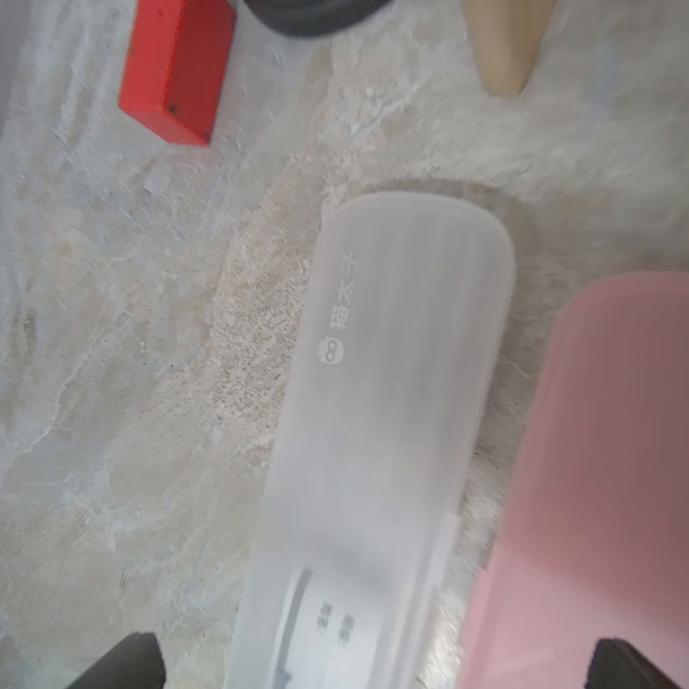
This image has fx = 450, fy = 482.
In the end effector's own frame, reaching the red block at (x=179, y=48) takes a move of 85 millimetres to the left, 126 millimetres up and 172 millimetres forward.
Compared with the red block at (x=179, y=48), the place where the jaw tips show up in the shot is lower.
